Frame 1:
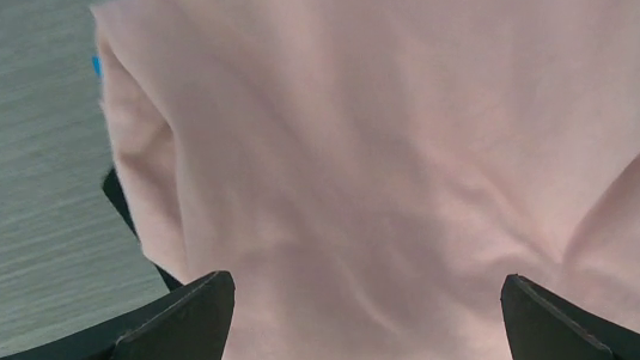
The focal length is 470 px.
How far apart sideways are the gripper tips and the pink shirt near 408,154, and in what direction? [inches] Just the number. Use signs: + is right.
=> +0.7
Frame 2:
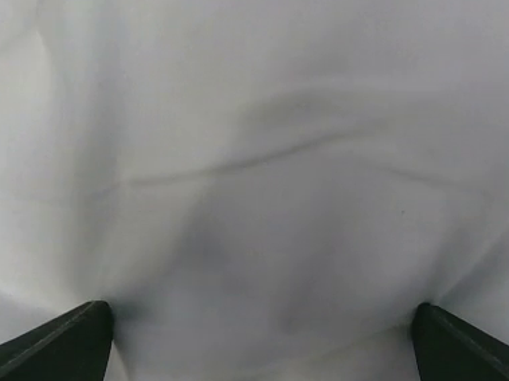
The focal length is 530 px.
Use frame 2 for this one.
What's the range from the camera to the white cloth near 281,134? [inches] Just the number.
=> 5.1
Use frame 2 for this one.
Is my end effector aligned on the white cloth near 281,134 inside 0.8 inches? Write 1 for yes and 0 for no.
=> 0
